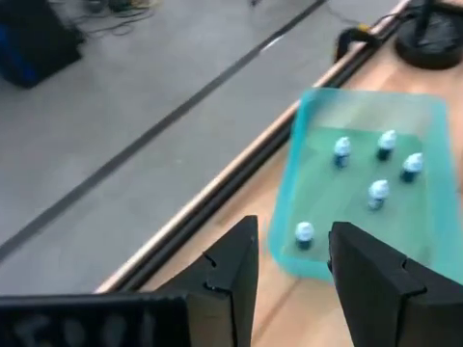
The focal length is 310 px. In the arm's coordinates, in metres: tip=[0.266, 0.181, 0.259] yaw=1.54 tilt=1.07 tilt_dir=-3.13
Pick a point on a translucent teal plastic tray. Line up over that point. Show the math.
Translucent teal plastic tray: pixel (417, 223)
Spot straight below the gripper: below the picture
Offset right in the picture ≈ 0.147 m
Offset up in the picture ≈ 0.150 m
Picture right, in the arm's axes = (cos(yaw), sin(yaw)) = (cos(1.54), sin(1.54)) = (0.031, 1.000)
Picture up, in the arm's axes = (-sin(yaw), cos(yaw)) = (-1.000, 0.031)
Move = offset right × picture right + offset up × picture up = 0.147 × (0.031, 1.000) + 0.150 × (-1.000, 0.031) = (-0.145, 0.152) m
Goal = tip + move = (0.266, 0.181) + (-0.145, 0.152) = (0.121, 0.333) m
Length of the move = √((-0.145)² + 0.152²) = 0.210 m
Lined up before the move (within 0.02 m)? 0.210 ≥ 0.02, so no
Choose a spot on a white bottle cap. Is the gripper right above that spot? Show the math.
White bottle cap: pixel (387, 140)
Spot straight below the gripper: below the picture
Offset right in the picture ≈ 0.127 m
Offset up in the picture ≈ 0.248 m
Picture right, in the arm's axes = (cos(yaw), sin(yaw)) = (cos(1.54), sin(1.54)) = (0.031, 1.000)
Picture up, in the arm's axes = (-sin(yaw), cos(yaw)) = (-1.000, 0.031)
Move = offset right × picture right + offset up × picture up = 0.127 × (0.031, 1.000) + 0.248 × (-1.000, 0.031) = (-0.244, 0.135) m
Goal = tip + move = (0.266, 0.181) + (-0.244, 0.135) = (0.022, 0.316) m
Length of the move = √((-0.244)² + 0.135²) = 0.279 m
Lined up (within 0.02 m)? 0.279 ≥ 0.02, so no
